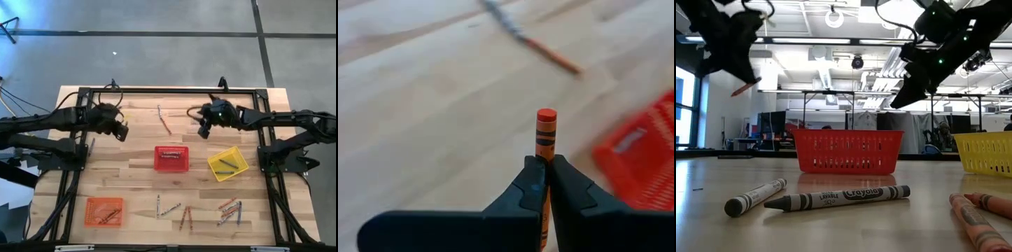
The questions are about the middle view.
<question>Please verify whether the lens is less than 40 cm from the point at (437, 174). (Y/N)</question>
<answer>Y</answer>
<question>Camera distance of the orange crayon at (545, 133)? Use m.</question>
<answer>approximately 0.096 m</answer>
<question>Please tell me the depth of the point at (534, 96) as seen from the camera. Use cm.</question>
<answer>approximately 30.0 cm</answer>
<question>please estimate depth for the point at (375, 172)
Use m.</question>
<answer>approximately 0.235 m</answer>
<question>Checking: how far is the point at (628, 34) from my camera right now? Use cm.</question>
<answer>approximately 37.4 cm</answer>
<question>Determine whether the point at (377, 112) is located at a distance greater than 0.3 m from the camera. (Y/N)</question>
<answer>N</answer>
